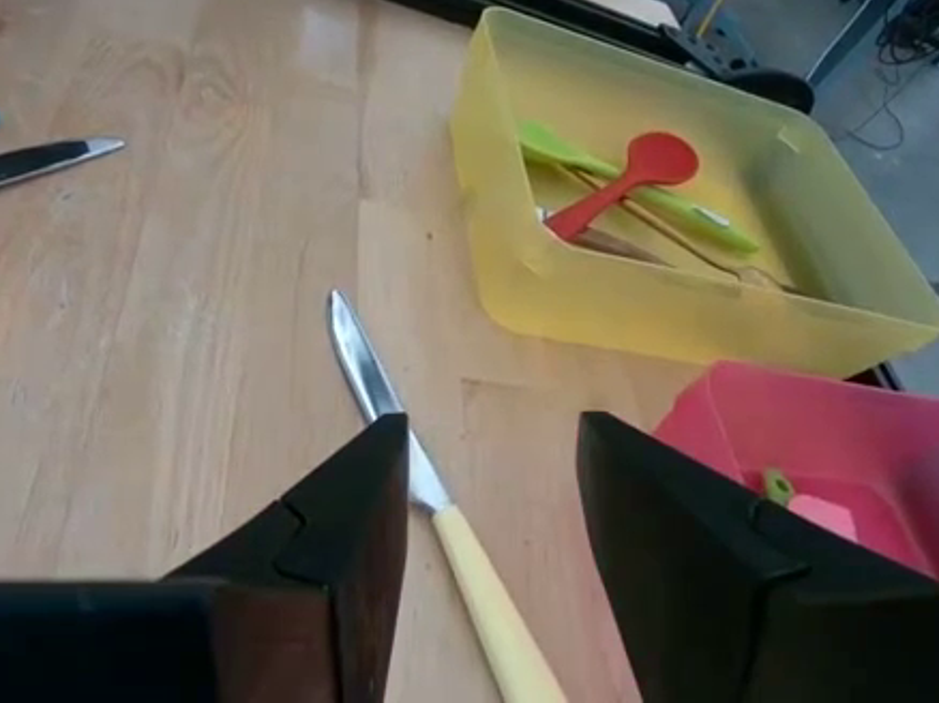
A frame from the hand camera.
In pixel coordinates where y counts downward from the top row, which of the cream-handled knife near (x=522, y=671) or the green utensil near (x=545, y=148) has the larger y value?
a) the cream-handled knife
b) the green utensil
a
As the camera sees it, are both 'the gripper isn't right of the green utensil near (x=545, y=148)' and 'the green utensil near (x=545, y=148) isn't left of the gripper' true?
a) yes
b) no
a
Say the red utensil near (x=661, y=155) is blown rightward. Does it drift toward the middle or the edge of the image?
a) the middle
b) the edge
b
If the gripper must move toward the green utensil near (x=545, y=148), should it shift left or right in this view?
a) right
b) left
a
